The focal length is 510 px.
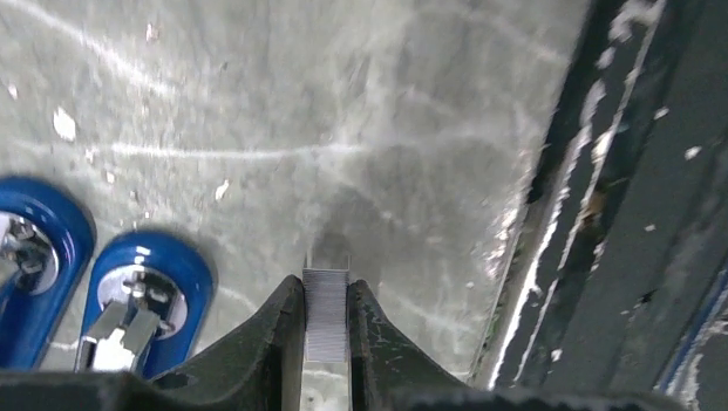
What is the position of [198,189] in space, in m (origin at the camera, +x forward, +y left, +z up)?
(0.148, 0.049, 0.005)

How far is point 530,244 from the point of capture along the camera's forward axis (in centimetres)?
15.6

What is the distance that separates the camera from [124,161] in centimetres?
14.4

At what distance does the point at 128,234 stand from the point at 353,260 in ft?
0.229

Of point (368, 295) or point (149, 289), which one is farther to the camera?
point (149, 289)

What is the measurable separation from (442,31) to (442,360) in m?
0.110

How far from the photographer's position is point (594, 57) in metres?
0.131

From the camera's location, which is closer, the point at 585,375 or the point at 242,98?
the point at 242,98

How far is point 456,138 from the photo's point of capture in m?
0.141

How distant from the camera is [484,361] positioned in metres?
0.177

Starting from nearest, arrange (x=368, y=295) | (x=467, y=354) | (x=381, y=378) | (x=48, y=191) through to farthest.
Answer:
(x=381, y=378) → (x=368, y=295) → (x=48, y=191) → (x=467, y=354)

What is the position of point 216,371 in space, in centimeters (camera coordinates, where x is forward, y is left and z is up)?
(7.6, 2.3, -2.6)

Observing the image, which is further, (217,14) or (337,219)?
(337,219)

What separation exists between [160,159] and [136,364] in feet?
0.190

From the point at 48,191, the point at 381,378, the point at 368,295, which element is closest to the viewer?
the point at 381,378

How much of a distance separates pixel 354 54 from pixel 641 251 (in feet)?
0.345

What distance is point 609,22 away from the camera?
5.02 inches

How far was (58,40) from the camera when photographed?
0.130m

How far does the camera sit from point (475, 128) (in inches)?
5.50

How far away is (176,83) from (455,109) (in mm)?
75

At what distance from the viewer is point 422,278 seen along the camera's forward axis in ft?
0.531

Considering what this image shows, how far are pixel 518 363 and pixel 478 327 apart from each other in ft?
0.073

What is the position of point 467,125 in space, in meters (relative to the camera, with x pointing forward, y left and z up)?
(0.140, -0.028, 0.022)
